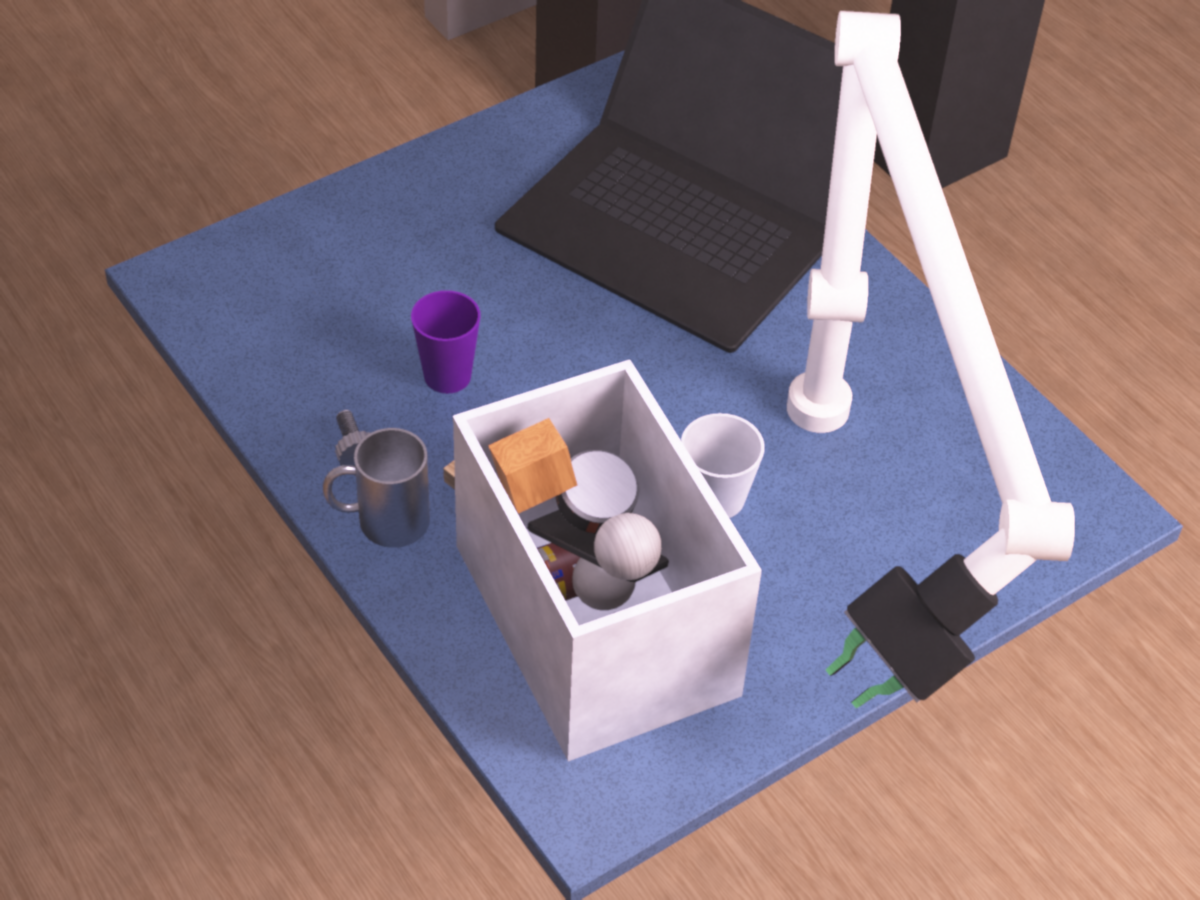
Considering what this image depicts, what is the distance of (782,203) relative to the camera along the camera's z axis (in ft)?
8.875

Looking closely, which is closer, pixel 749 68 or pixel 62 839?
pixel 749 68

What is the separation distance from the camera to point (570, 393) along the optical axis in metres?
2.237

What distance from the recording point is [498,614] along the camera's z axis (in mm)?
2279

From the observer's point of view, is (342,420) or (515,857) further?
(515,857)

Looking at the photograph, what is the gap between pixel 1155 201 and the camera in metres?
3.849

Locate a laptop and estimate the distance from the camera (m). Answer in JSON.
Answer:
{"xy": [698, 170], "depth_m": 2.751}

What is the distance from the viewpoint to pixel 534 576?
2.090 meters

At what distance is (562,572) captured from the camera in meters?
2.272

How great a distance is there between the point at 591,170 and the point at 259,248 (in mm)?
434

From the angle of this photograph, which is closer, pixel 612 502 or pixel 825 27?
pixel 612 502

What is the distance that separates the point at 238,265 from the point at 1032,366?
1.504m

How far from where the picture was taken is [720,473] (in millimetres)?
2436

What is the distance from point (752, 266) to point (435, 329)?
413 mm

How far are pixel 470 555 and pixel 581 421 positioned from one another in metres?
0.191

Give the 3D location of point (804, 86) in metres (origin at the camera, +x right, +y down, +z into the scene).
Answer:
(0.253, -0.450, 2.660)

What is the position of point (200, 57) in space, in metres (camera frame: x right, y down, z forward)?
(-0.746, -0.733, 4.012)

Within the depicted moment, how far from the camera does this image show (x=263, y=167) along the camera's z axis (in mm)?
3826
